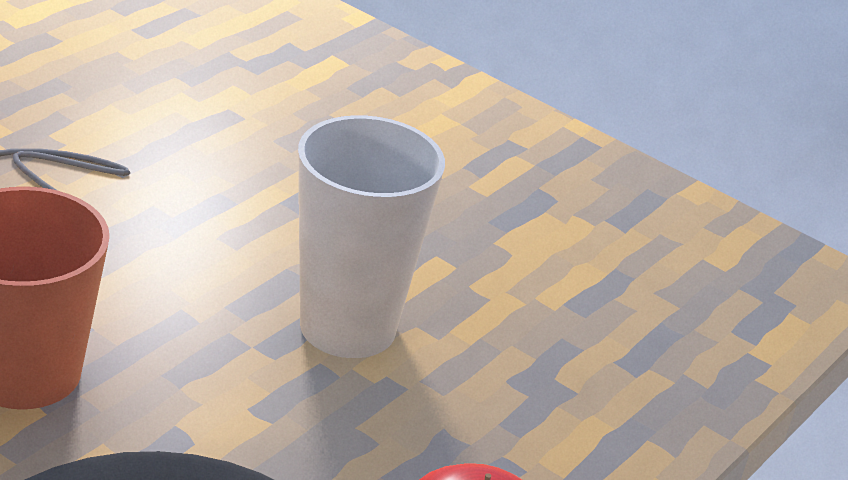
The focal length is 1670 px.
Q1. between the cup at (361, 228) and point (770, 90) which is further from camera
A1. point (770, 90)

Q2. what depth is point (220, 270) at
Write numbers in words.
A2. ninety centimetres

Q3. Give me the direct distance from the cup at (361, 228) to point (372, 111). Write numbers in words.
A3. twenty-seven centimetres

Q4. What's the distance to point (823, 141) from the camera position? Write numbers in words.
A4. two hundred fifty-one centimetres

